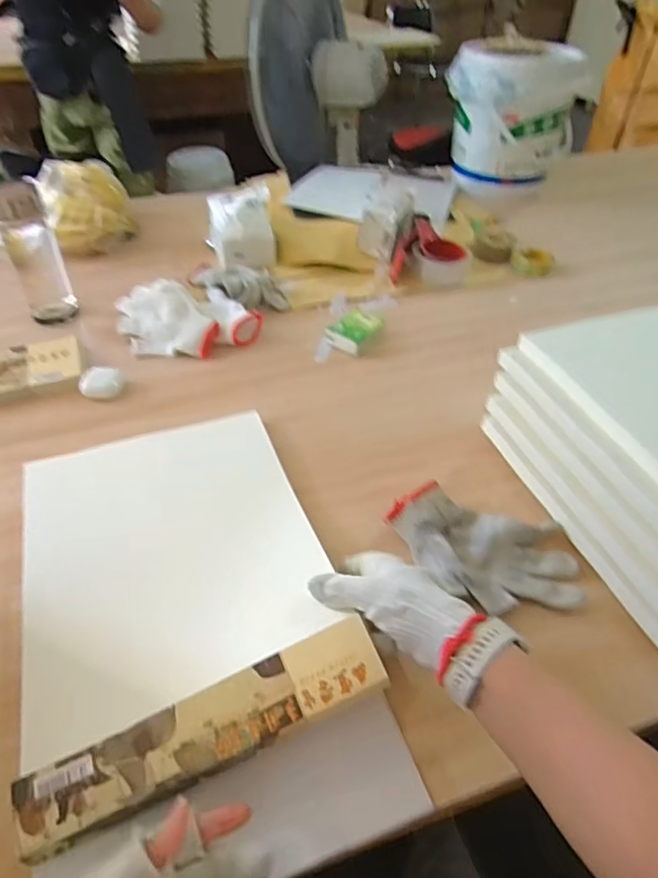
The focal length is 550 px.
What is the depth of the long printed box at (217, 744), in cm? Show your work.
Opposite edges: (16, 827), (375, 647)
Real span ≈ 28.0 cm
Span in the image = √((375 - 16)² + (827 - 647)²) = 402 px
Depth = focal length × real span / span in the image = 550 × 28.0 / 402 = 38.3 cm
